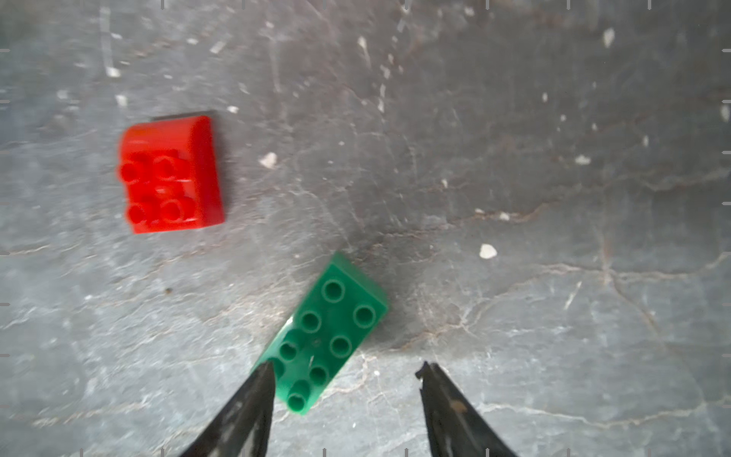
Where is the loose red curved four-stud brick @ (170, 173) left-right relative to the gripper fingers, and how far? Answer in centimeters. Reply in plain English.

7.7 cm left or so.

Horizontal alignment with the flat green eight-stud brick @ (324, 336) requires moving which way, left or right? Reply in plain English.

Pretty sure it's left.

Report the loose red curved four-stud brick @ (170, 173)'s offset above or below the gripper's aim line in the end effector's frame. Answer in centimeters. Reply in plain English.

Offset is 5.9 cm up.

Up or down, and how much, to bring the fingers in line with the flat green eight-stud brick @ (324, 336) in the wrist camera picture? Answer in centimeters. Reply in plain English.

0.4 cm up in the wrist view.

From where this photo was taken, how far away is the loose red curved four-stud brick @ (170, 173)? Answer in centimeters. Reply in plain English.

About 10.6 cm.

